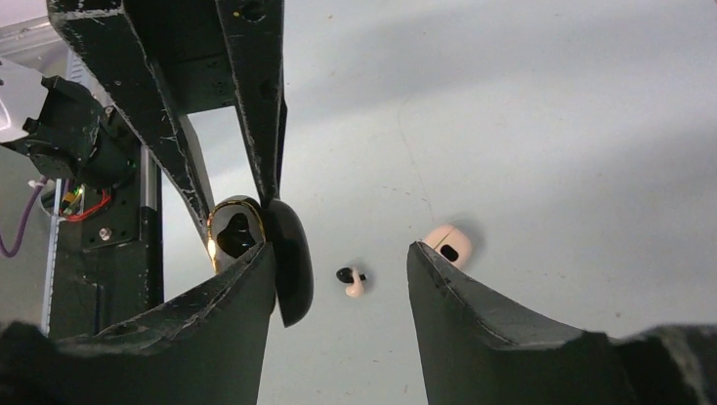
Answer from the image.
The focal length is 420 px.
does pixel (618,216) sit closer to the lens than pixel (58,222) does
Yes
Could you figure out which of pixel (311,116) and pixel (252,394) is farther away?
Pixel (311,116)
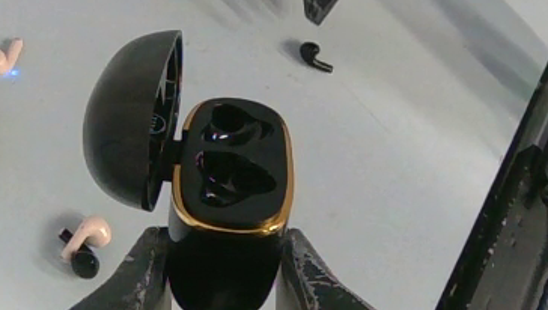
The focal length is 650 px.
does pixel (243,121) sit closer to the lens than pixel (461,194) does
Yes
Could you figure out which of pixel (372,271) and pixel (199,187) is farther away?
Pixel (372,271)
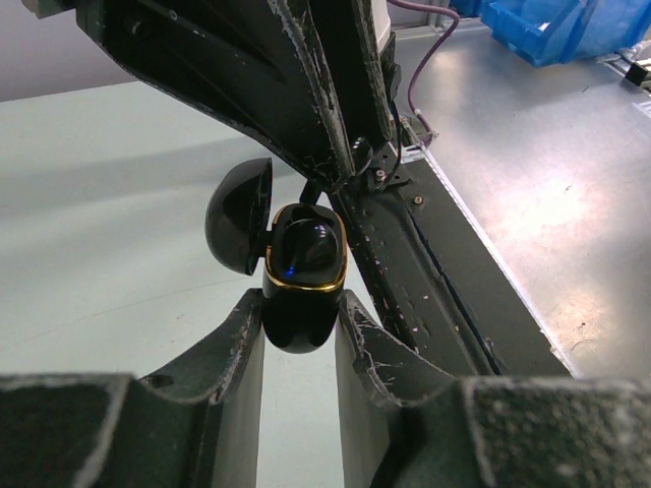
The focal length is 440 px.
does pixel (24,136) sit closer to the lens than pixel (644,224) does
No
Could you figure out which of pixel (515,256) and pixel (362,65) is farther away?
Pixel (515,256)
